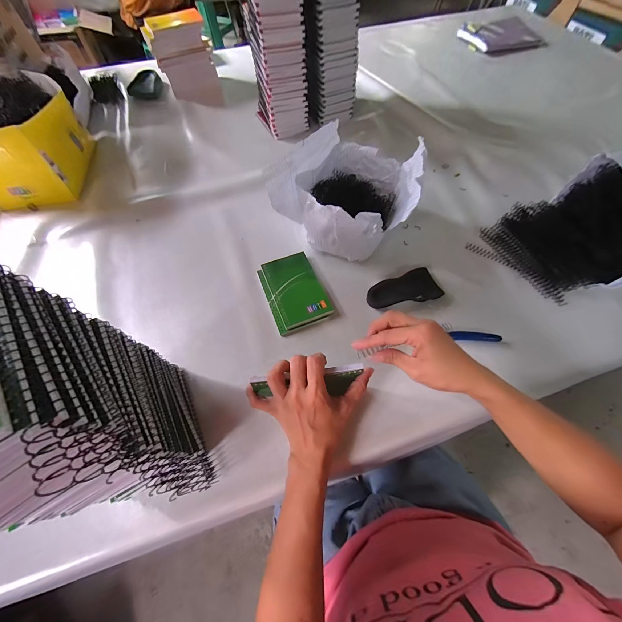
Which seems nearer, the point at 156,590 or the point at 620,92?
the point at 620,92

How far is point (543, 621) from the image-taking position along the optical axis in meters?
0.188

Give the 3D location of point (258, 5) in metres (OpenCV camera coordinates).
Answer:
(-0.093, -0.543, 0.498)

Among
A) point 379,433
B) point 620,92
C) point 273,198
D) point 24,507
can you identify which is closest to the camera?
point 24,507

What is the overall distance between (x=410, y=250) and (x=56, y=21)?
2.128m

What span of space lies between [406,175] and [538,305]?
0.981 ft

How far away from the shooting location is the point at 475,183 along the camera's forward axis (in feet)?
1.916

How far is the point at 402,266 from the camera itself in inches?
19.33

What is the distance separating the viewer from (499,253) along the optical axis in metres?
0.481

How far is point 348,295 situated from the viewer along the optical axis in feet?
1.515

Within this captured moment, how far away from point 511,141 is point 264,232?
21.92 inches

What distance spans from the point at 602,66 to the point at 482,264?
2.772ft

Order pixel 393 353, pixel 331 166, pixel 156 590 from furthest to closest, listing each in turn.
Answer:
pixel 156 590 → pixel 331 166 → pixel 393 353

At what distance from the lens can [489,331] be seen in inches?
16.63

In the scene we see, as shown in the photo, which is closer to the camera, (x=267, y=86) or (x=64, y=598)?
(x=267, y=86)

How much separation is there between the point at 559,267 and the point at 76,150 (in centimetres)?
93.9

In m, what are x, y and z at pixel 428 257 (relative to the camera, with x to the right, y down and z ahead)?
(0.206, -0.093, 0.490)

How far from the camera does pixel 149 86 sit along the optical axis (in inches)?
29.78

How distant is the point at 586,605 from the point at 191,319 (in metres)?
0.496

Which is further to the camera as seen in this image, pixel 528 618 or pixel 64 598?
pixel 64 598

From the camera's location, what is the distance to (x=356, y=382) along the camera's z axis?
1.096 feet

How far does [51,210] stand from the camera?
0.572 metres

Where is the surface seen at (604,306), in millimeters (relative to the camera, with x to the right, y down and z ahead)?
(444, -7, 424)
